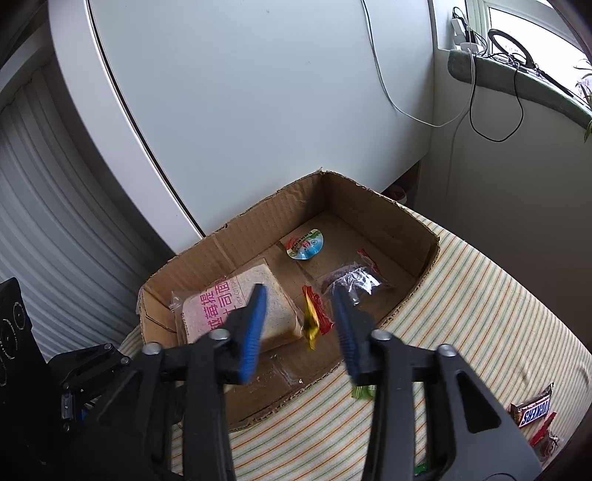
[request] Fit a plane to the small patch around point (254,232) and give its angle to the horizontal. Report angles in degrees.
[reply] 81
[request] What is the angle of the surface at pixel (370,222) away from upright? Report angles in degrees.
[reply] 11
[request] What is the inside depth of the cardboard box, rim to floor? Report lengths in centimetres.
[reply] 5.6
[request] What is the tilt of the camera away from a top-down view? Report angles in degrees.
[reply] 41
